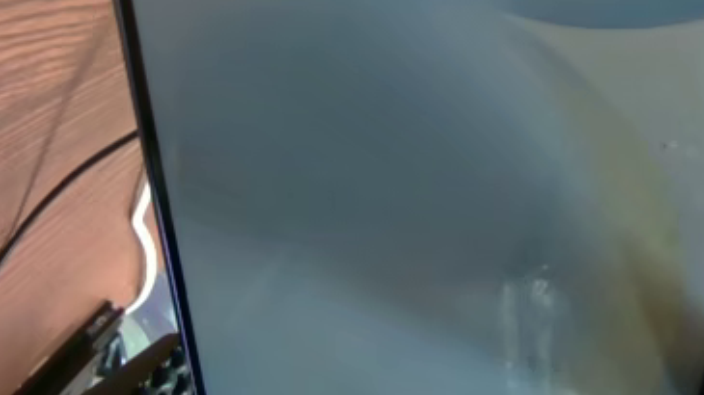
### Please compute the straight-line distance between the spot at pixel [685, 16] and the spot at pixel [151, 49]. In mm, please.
About 59mm, straight-line.

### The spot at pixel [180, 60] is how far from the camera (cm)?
Approximately 7.2cm.

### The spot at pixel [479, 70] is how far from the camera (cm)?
6.8cm, roughly.

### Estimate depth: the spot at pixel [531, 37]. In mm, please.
Estimated at 66mm.

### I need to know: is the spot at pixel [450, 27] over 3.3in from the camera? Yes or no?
No.

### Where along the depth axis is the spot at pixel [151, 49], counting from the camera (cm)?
Estimated at 7.2cm.

